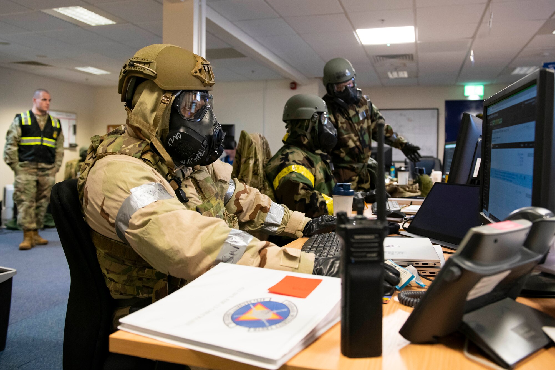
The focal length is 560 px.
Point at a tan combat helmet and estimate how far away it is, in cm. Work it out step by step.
Location: (159, 95)
Endpoints: (135, 134), (179, 48)
Span in pixels = √((179 - 135)² + (134 - 48)²) = 97 px
Real span ≈ 24.2 cm
Distance = focal length × real span / span in pixels = 560 × 24.2 / 97 = 139.7 cm
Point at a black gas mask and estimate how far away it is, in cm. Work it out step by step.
Location: (194, 130)
Endpoints: (189, 91), (198, 165)
Span in pixels = √((198 - 189)² + (165 - 91)²) = 75 px
Real span ≈ 19.1 cm
Distance = focal length × real span / span in pixels = 560 × 19.1 / 75 = 142.6 cm
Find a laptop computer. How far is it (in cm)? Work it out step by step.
Location: (446, 214)
Endpoints: (408, 236), (479, 190)
Span in pixels = √((479 - 408)² + (236 - 190)²) = 85 px
Real span ≈ 23.3 cm
Distance = focal length × real span / span in pixels = 560 × 23.3 / 85 = 153.5 cm
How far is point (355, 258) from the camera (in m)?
0.83
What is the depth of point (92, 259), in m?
1.27
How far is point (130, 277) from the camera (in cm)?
129.6
